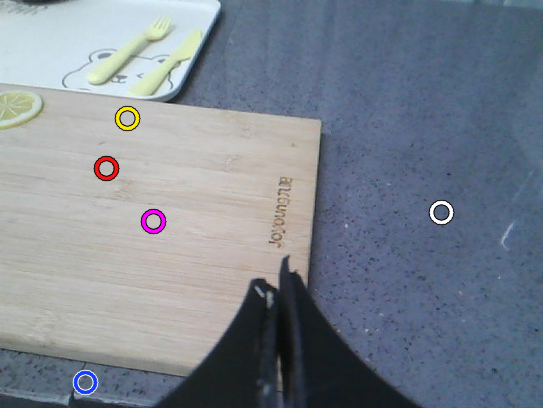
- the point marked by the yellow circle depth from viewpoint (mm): 378
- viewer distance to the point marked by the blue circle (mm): 231
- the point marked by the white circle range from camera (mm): 333
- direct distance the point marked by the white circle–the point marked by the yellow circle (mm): 280
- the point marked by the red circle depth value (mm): 330
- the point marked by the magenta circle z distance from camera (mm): 294
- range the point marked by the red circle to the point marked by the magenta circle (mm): 71
